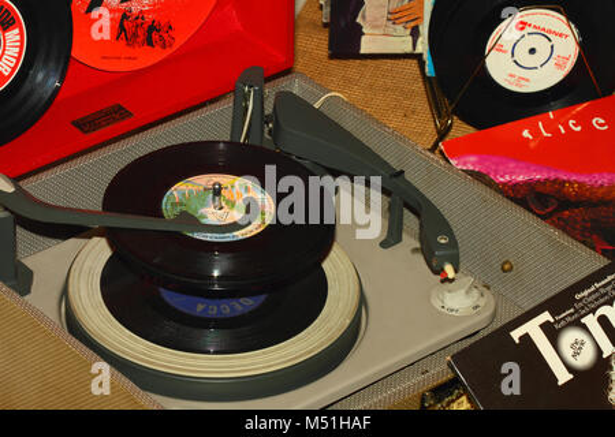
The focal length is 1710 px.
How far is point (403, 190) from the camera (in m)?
1.371
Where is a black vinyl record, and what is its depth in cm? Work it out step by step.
Position in the image: (228, 251)
Opposite edges: (103, 205), (332, 232)
Span in pixels = √((332 - 103)² + (232 - 205)²) = 231 px
Actual span ≈ 17.3 cm
Distance from the camera = focal length × actual span / span in pixels = 1710 × 17.3 / 231 = 128.1 cm
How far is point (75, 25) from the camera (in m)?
1.416
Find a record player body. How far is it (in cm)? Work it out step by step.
Position in the image: (373, 344)
Opposite edges: (29, 299), (484, 324)
Span in pixels = √((484 - 29)² + (324 - 299)²) = 456 px
Actual span ≈ 35.1 cm
Distance from the camera = focal length × actual span / span in pixels = 1710 × 35.1 / 456 = 131.6 cm
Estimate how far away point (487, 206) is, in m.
1.387
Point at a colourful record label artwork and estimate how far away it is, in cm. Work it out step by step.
Position in the image: (220, 208)
Opposite edges: (164, 197), (275, 212)
Span in pixels = √((275 - 164)² + (212 - 197)²) = 112 px
Actual span ≈ 8.6 cm
Distance from the camera = focal length × actual span / span in pixels = 1710 × 8.6 / 112 = 131.3 cm
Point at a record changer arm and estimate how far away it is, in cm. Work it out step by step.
Position in the image: (364, 161)
Opposite edges: (275, 100), (458, 251)
Span in pixels = √((458 - 275)² + (251 - 100)²) = 237 px
Actual span ≈ 18.9 cm
Distance from the camera = focal length × actual span / span in pixels = 1710 × 18.9 / 237 = 136.4 cm
